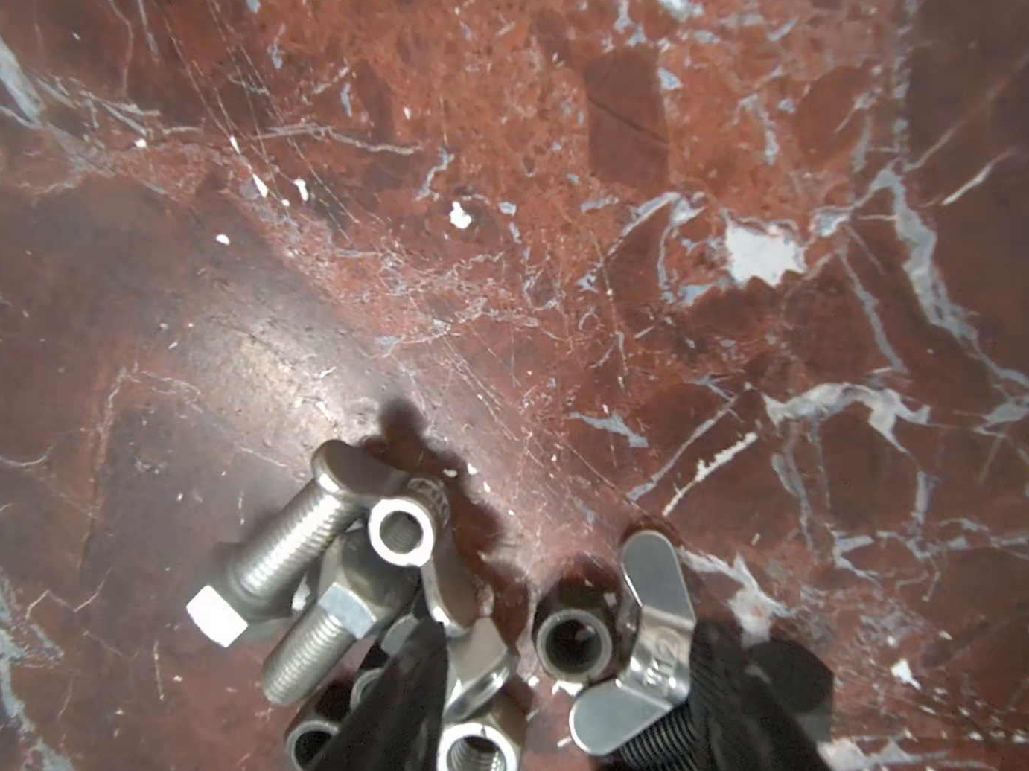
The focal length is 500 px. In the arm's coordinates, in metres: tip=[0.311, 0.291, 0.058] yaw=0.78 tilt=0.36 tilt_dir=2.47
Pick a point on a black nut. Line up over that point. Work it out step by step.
Black nut: pixel (574, 649)
Spot straight below the gripper: (575, 529)
Offset right in the picture ~ 0.001 m
Offset up in the picture ~ -0.029 m
Picture right, in the arm's axes = (cos(yaw), sin(yaw)) = (cos(0.78), sin(0.78)) = (0.711, 0.703)
Picture up, in the arm's axes = (-sin(yaw), cos(yaw)) = (-0.703, 0.711)
Move = offset right * picture right + offset up * picture up = 0.001 * (0.711, 0.703) + (-0.029) * (-0.703, 0.711) = (0.021, -0.020) m
New position = tip + move = (0.311, 0.291) + (0.021, -0.020) = (0.332, 0.271) m
Length of the move = sqrt(0.021**2 + (-0.020)**2) = 0.029 m
Already lined up (within 0.02 m)? 0.029 >= 0.02, so no
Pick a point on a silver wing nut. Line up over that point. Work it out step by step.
Silver wing nut: pixel (646, 641)
Spot straight below the gripper: (575, 529)
Offset right in the picture ~ 0.019 m
Offset up in the picture ~ -0.022 m
Picture right, in the arm's axes = (cos(yaw), sin(yaw)) = (cos(0.78), sin(0.78)) = (0.711, 0.703)
Picture up, in the arm's axes = (-sin(yaw), cos(yaw)) = (-0.703, 0.711)
Move = offset right * picture right + offset up * picture up = 0.019 * (0.711, 0.703) + (-0.022) * (-0.703, 0.711) = (0.029, -0.002) m
New position = tip + move = (0.311, 0.291) + (0.029, -0.002) = (0.340, 0.289) m
Length of the move = sqrt(0.029**2 + (-0.002)**2) = 0.029 m
Already lined up (within 0.02 m)? 0.029 >= 0.02, so no
